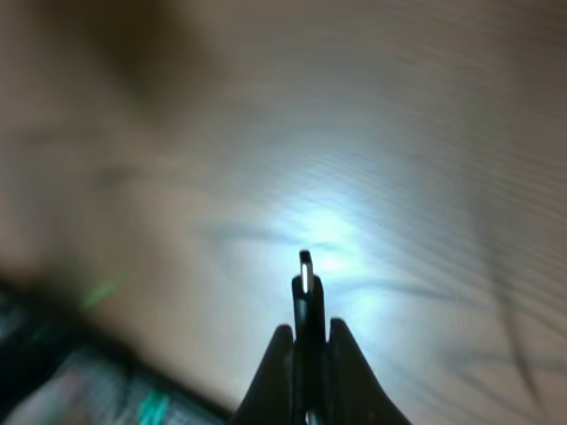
Looking at this photo, what's the depth of the spot at pixel (551, 142), in centimetres? -> About 19.6 cm
Am I right that the spot at pixel (392, 174) is closer to the camera than the spot at pixel (261, 341), or not? True or false? -> True
How far is the spot at pixel (247, 268) from where the picture was taken, in centimetres? -> About 30.2 cm
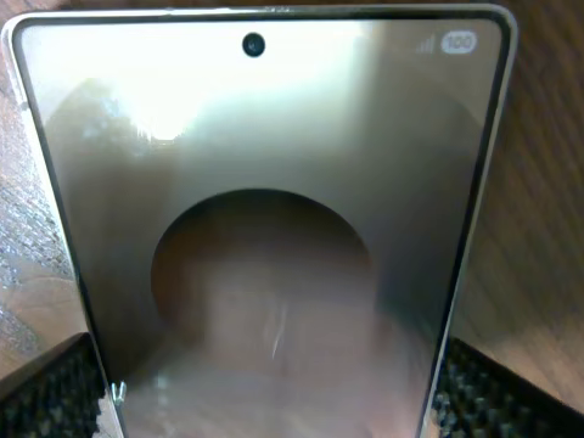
Looking at this photo, what's the depth of the spot at pixel (333, 208), in centimetres? -> About 7.9 cm
Am I right that the spot at pixel (341, 351) is closer to the camera than the spot at pixel (192, 89), or not? True or false? -> False
How far is the spot at pixel (493, 101) from where the picture was taken, in centimetres? -> About 7.1 cm
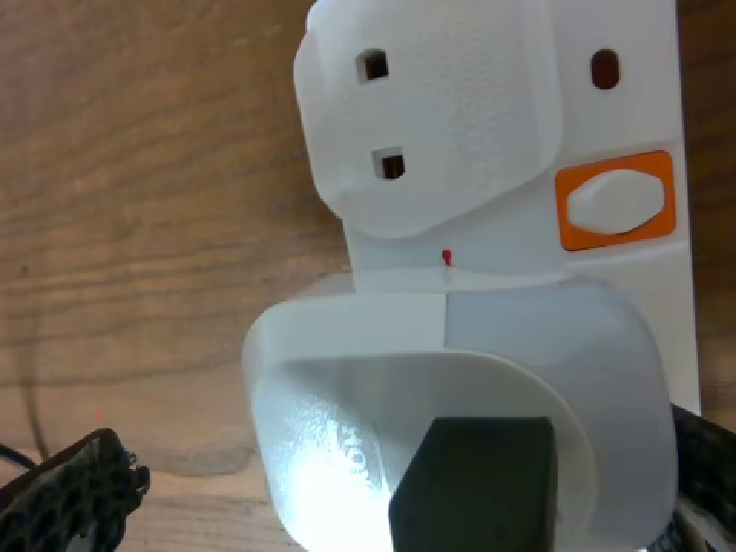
Looking at this photo, what's the depth of the spot at pixel (215, 462), in centimetres? -> About 16.8 cm
Am I right that the spot at pixel (267, 152) is closer to the camera than the spot at pixel (540, 255), or not? True or false? -> False
How far is the spot at pixel (342, 502) from where the picture was taken, in centimetres? -> About 8.7 cm
